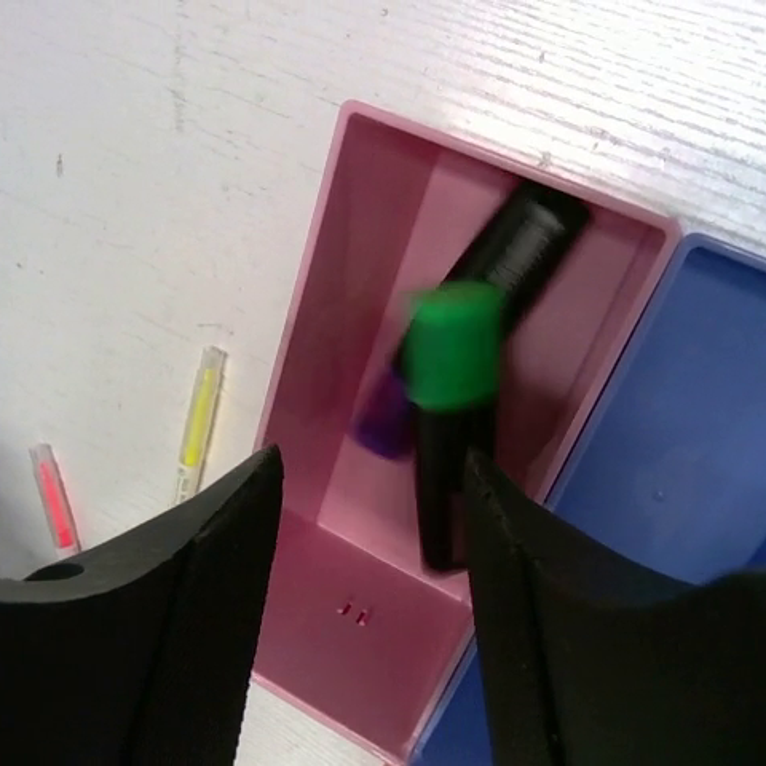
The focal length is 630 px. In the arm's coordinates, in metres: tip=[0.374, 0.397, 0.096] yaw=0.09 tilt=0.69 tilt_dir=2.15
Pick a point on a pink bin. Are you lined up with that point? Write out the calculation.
Pink bin: at (363, 639)
Where the gripper would land if it went straight down: (419, 418)
Offset right in the picture: about -0.022 m
Offset up in the picture: about -0.085 m
Picture right, in the arm's axes = (cos(yaw), sin(yaw)) = (cos(0.09), sin(0.09)) = (0.996, 0.090)
Picture up, in the arm's axes = (-sin(yaw), cos(yaw)) = (-0.090, 0.996)
Move = offset right * picture right + offset up * picture up = -0.022 * (0.996, 0.090) + (-0.085) * (-0.090, 0.996) = (-0.014, -0.087) m
Target = tip + move = (0.374, 0.397) + (-0.014, -0.087) = (0.360, 0.310) m
Length of the move = sqrt((-0.014)^2 + (-0.087)^2) = 0.088 m
Lined up (within 0.02 m)? 0.088 >= 0.02, so no
